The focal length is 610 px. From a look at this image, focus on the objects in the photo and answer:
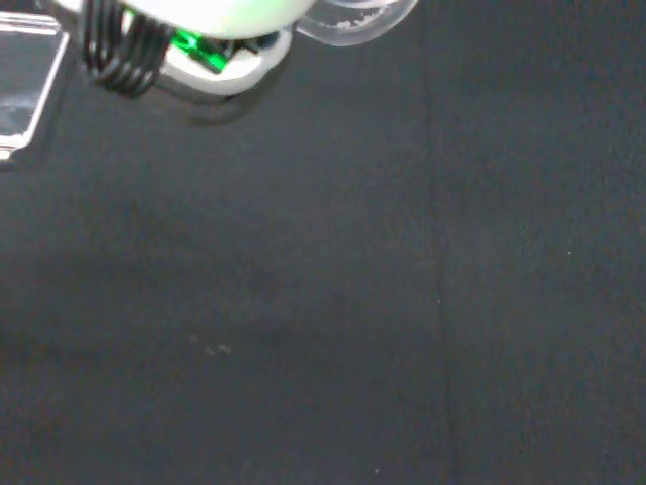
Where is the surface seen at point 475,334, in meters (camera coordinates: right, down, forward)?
(0.069, 0.042, 0.283)

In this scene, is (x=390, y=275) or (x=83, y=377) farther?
(x=390, y=275)

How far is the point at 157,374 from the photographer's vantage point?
0.263 meters

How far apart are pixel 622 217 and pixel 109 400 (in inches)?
10.42

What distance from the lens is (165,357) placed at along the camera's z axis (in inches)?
10.54

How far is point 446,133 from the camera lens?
0.346 m

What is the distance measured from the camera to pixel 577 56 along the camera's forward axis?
1.269 feet

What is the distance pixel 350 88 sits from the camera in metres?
0.359

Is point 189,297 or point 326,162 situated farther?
point 326,162

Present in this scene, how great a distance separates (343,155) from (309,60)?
2.93 inches

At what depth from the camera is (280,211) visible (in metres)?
0.311

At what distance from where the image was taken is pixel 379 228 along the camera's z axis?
0.310m

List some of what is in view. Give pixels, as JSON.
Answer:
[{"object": "clear weighing funnel", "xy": [353, 19]}]

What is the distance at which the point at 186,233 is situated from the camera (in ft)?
0.987

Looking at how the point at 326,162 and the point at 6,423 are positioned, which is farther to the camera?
the point at 326,162

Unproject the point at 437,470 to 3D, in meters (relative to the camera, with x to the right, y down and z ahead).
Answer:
(0.045, 0.092, 0.251)

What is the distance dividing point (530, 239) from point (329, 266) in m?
0.104

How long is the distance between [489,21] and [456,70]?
5.2 centimetres
